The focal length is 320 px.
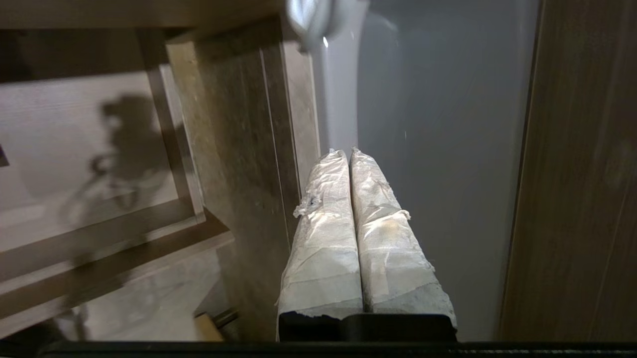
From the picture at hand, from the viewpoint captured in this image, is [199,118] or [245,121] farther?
[199,118]

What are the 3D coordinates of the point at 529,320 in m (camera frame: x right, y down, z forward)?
(0.789, 0.536, 1.181)

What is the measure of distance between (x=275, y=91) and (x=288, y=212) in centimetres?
20.9

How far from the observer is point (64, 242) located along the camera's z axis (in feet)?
1.89

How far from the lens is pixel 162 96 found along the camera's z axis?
57.7 cm

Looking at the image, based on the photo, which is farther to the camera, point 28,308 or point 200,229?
point 200,229

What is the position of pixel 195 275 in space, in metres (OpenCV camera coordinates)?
(-0.411, 0.331, 1.081)

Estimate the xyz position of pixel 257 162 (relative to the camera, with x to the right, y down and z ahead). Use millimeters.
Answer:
(-118, -29, 628)

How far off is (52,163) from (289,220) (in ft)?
1.43

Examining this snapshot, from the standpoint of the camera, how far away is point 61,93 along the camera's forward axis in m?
0.56

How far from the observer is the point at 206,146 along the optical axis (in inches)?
33.81

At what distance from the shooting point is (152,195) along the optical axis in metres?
0.69

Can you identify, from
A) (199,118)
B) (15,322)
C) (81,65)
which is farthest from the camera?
(199,118)

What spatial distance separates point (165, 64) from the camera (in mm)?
548

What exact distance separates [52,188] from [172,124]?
24.9 centimetres

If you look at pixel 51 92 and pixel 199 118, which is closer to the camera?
pixel 51 92

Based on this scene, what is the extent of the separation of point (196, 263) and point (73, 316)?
0.34 metres

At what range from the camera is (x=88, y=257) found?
541mm

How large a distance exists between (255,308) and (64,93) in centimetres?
68.3

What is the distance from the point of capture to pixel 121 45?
0.59m

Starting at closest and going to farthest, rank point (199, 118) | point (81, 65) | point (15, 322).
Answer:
point (15, 322) < point (81, 65) < point (199, 118)

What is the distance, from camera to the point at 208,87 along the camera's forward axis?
2.362 feet

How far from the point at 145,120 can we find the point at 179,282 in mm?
624
